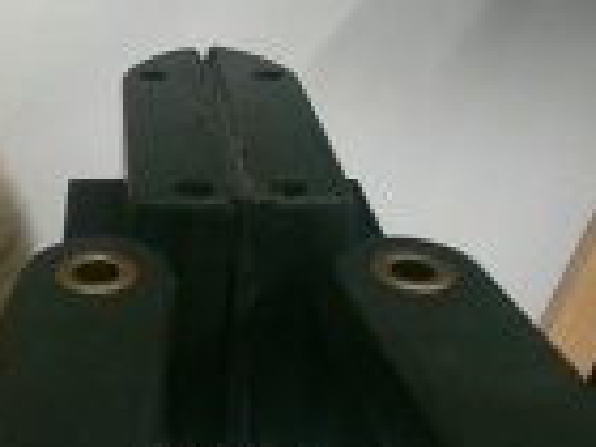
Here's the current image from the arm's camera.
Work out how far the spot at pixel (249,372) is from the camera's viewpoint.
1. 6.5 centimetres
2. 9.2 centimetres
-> 2
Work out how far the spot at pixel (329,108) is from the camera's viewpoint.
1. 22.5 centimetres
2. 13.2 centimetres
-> 1
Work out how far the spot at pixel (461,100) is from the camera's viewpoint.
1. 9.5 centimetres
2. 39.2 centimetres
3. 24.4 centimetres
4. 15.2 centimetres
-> 3
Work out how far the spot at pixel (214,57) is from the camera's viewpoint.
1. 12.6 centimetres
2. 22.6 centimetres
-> 1
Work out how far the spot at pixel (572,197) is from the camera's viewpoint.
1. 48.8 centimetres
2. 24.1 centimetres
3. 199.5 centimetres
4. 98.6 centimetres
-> 2
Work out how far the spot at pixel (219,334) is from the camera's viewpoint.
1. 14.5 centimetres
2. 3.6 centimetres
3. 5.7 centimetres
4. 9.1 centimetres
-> 4
